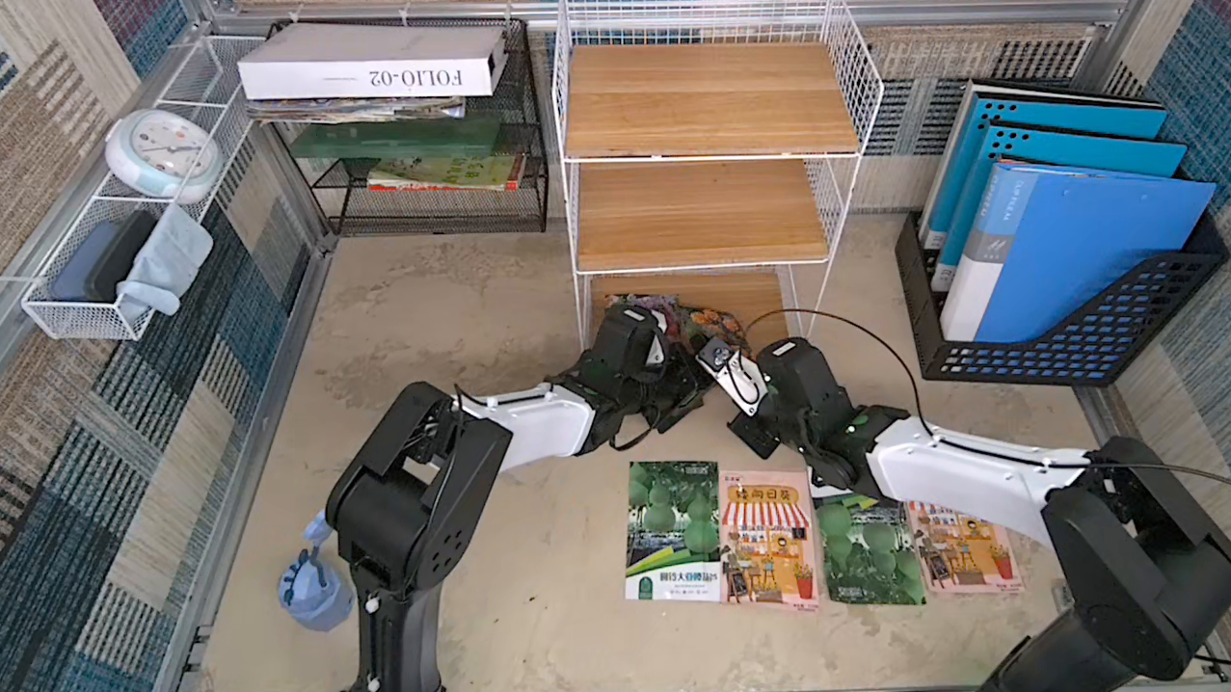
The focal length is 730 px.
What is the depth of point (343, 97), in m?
0.818
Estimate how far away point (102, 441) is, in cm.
77.1
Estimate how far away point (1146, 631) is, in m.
0.451
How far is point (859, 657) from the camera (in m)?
0.808
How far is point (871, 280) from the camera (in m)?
1.165
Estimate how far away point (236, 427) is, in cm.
101.9
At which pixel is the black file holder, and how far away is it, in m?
(1095, 338), 0.940 m
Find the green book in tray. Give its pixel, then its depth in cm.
(473, 137), 103.3 cm
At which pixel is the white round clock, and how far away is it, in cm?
(163, 153), 76.0 cm
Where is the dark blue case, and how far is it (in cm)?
(103, 255), 66.3 cm
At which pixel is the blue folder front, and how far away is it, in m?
(1047, 245), 0.889 m
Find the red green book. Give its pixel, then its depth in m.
(480, 172), 1.028 m
